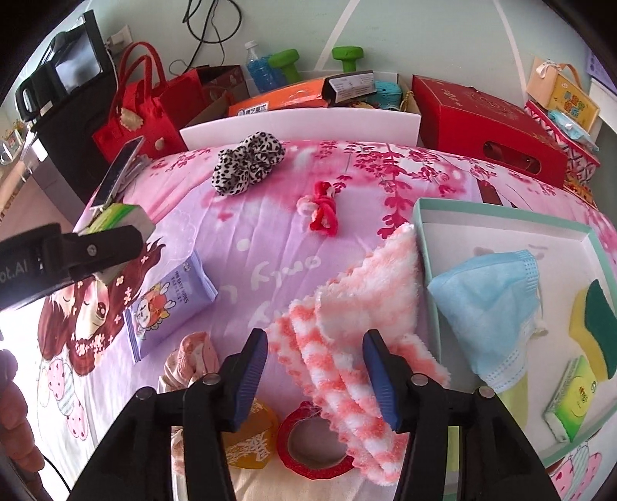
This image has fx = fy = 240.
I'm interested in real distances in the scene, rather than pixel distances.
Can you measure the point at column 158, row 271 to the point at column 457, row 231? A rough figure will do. My estimate is 31 cm.
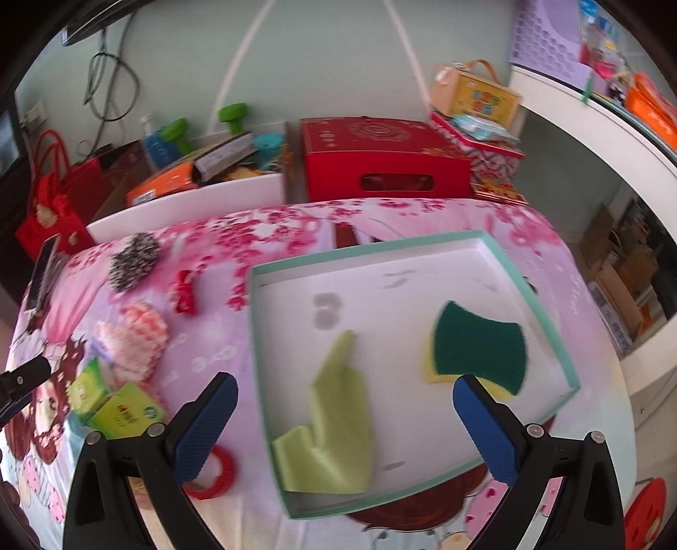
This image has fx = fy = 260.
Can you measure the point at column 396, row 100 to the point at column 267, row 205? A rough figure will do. My estimate is 47 cm.
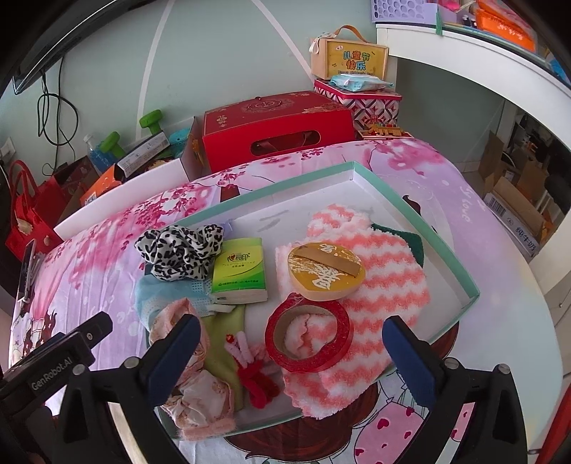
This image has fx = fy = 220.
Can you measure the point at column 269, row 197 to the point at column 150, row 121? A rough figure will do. My estimate is 50 cm.
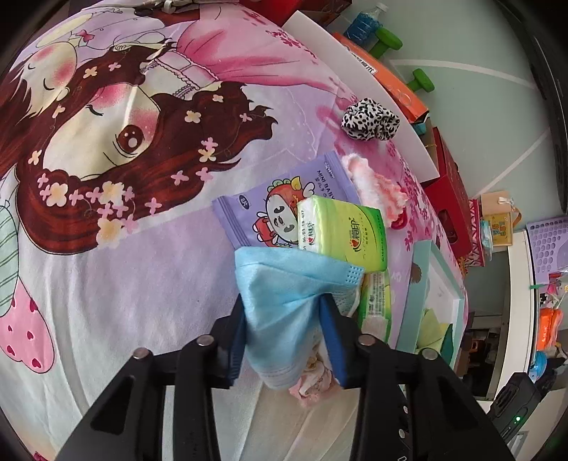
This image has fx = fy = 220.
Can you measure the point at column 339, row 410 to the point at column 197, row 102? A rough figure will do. My estimate is 31 cm.
